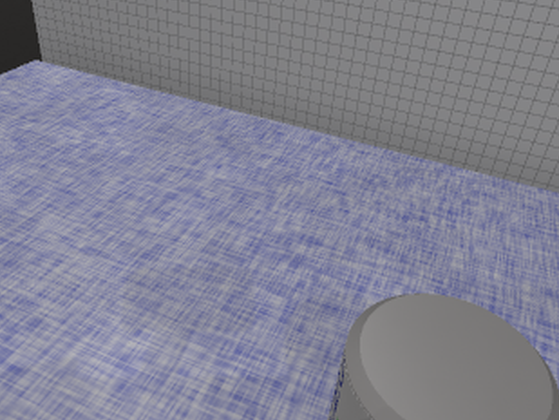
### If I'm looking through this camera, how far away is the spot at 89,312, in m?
I'd estimate 0.330 metres.

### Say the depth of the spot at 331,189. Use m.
I'd say 0.467 metres.

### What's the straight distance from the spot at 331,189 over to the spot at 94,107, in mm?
Roughly 268 millimetres in a straight line.

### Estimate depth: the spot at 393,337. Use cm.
Depth: 17.3 centimetres.

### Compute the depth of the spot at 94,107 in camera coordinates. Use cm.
It's 55.6 centimetres away.

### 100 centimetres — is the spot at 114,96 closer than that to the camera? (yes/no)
yes

